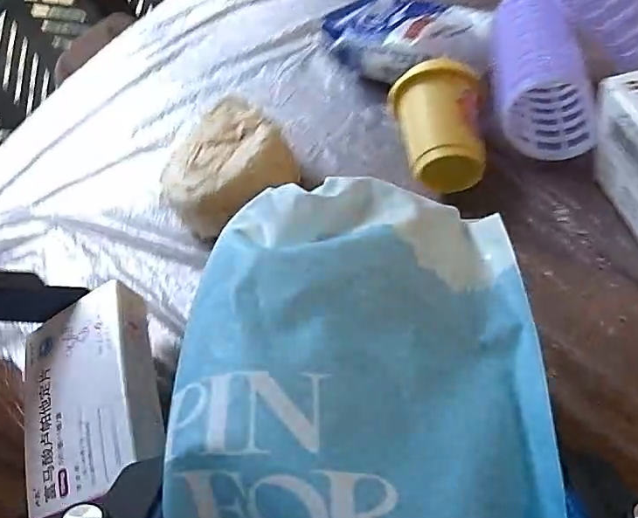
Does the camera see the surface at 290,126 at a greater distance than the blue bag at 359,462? yes
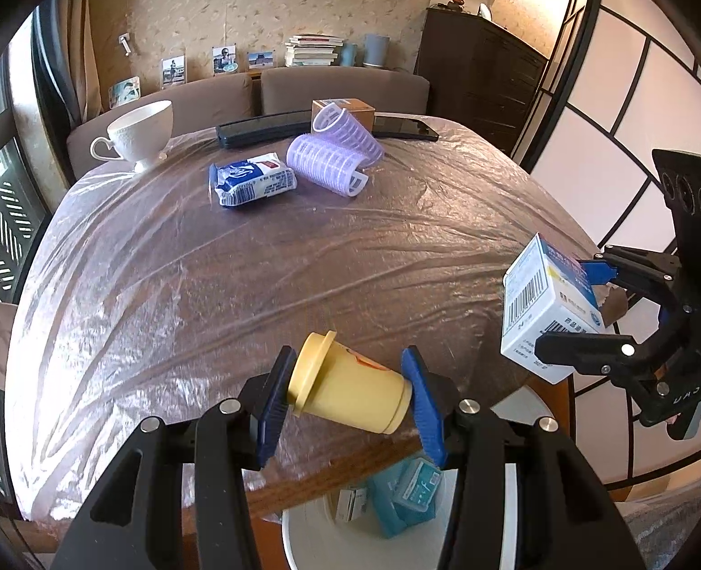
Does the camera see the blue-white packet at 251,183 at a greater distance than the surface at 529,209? no
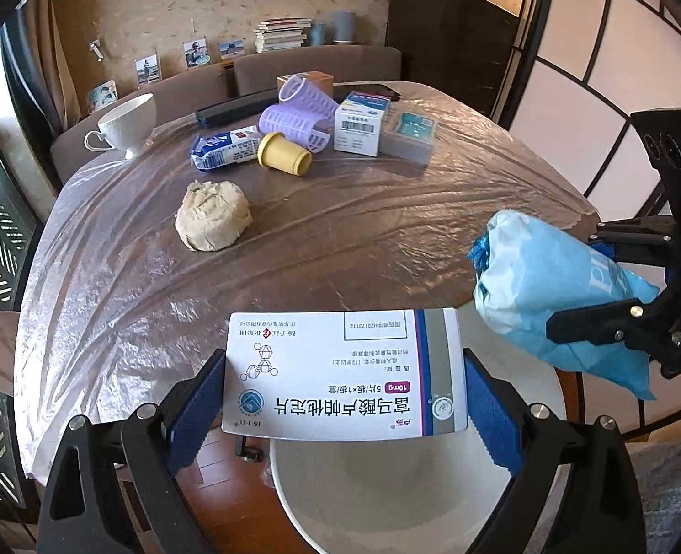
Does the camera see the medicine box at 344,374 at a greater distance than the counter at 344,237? no
